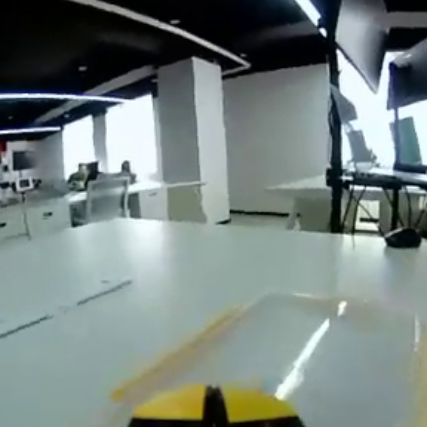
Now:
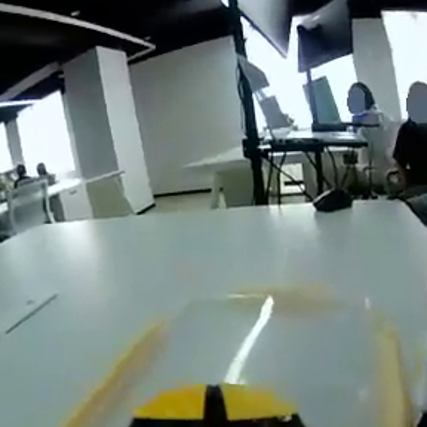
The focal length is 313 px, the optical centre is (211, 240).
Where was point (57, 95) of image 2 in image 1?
[148, 98]
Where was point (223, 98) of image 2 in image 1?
[312, 125]
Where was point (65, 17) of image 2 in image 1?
[165, 24]
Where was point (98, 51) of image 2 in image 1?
[194, 61]
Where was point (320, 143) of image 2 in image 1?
[399, 181]
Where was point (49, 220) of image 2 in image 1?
[125, 215]
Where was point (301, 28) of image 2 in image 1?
[393, 65]
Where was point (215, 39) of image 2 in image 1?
[310, 65]
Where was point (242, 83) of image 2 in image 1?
[332, 113]
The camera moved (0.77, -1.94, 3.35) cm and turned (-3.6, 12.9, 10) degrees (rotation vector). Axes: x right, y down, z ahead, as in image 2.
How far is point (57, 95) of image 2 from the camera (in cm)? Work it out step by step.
Same point in image 1: (148, 98)
Lens distortion: too large to triangulate
Estimated depth ≈ 551.5 cm
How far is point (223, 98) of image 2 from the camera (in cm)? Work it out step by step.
Same point in image 1: (312, 125)
Lens distortion: too large to triangulate
Estimated depth ≈ 521.5 cm
